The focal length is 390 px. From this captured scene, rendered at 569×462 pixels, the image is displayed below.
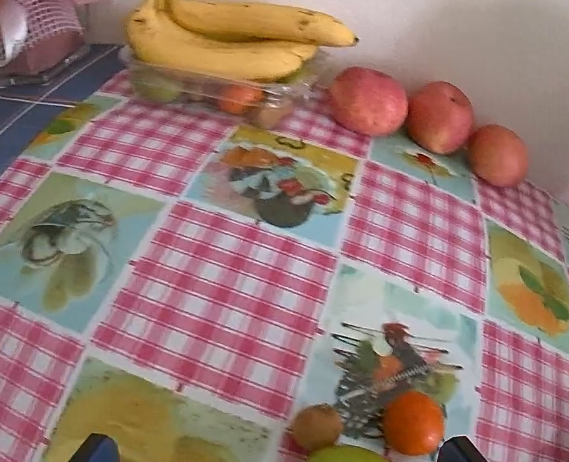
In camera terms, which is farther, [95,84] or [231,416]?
[95,84]

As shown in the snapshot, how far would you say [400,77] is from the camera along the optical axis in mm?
406

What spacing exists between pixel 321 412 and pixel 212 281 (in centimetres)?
10.7

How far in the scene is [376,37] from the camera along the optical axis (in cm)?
38.3

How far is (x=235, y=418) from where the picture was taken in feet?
0.604

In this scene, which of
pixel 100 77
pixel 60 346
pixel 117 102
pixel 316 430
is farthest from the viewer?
pixel 100 77

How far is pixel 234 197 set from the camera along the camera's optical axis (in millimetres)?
286

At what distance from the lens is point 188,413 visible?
181mm

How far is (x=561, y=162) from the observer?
0.395m

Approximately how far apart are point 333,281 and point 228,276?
0.070 m

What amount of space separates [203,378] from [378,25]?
387mm

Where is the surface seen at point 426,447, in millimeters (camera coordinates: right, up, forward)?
(78, -111, 170)

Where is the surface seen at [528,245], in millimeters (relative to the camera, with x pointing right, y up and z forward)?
(244, -1, 332)

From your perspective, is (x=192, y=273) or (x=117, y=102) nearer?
(x=192, y=273)

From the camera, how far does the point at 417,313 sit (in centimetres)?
25.2

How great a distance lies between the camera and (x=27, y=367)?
0.579ft

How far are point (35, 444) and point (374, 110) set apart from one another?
374 millimetres

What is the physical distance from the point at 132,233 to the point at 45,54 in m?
0.312

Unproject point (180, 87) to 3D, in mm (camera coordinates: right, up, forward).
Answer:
(-96, 142, 342)

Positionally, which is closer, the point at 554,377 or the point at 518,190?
the point at 554,377

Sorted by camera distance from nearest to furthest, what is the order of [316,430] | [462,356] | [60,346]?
[316,430]
[60,346]
[462,356]

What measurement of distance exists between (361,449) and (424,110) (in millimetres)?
333

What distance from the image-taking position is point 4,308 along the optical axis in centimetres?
19.6
